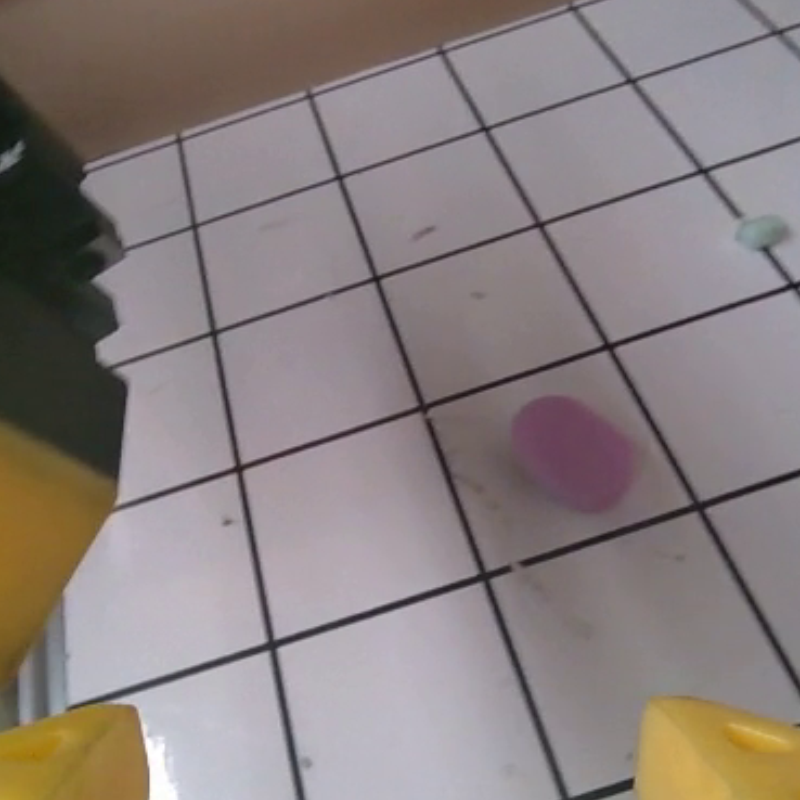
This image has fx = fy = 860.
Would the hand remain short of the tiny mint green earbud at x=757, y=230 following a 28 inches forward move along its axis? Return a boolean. false
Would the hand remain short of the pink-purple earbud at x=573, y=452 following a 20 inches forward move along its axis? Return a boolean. false
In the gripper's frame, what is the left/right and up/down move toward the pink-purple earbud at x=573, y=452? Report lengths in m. Move the gripper 0.091 meters right and 0.115 meters down.
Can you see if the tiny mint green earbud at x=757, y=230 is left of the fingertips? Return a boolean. false
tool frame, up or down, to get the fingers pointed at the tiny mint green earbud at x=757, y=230 It's down.
